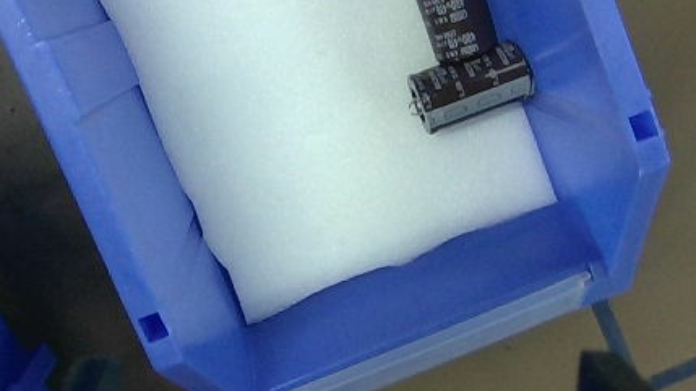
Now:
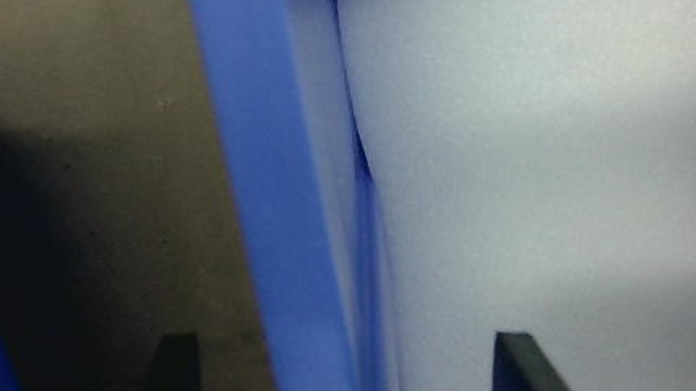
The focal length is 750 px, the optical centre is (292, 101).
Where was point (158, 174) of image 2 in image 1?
out of view
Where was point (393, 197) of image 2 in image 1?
[125, 28]
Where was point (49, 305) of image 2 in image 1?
out of view
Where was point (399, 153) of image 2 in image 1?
[121, 0]
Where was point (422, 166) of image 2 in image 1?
[136, 5]
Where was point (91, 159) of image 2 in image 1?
out of view
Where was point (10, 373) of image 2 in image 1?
out of view
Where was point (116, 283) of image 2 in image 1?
out of view
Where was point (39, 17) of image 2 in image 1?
out of view
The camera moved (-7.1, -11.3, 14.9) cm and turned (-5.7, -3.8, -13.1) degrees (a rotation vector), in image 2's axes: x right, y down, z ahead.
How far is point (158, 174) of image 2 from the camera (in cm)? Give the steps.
Match in image 1: out of view, so can't triangulate
Estimated depth ≈ 24.1 cm
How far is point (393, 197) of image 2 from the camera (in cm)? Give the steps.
Match in image 1: (125, 28)
Lens distortion: small
With the camera's turn undone = (125, 28) rotated by (5.7, 3.8, 13.1) degrees = (203, -77)
Parallax in y = -77 - 197 = -274 px
Pixels from centre = -77 - 101 = -178 px
Depth = (focal length × move down - pixels from centre × move ahead) / parallax = (750 × (-11.3) - (-178) × 14.9) / (-274) = (-8475 - (-2652.2)) / (-274) = -5822.8 / (-274) = 21.3 cm
